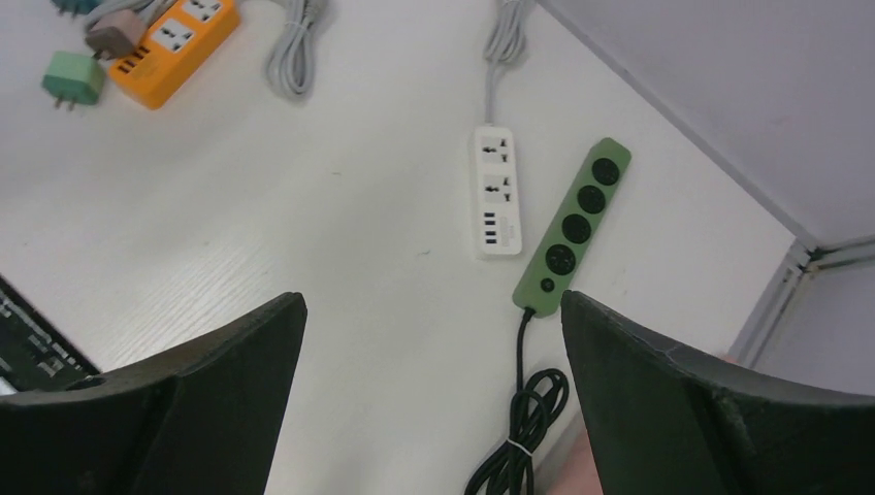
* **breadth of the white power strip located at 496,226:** 0.053m
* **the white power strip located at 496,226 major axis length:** 0.158m
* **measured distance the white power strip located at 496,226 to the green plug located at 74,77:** 0.471m
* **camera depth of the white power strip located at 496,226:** 0.505m
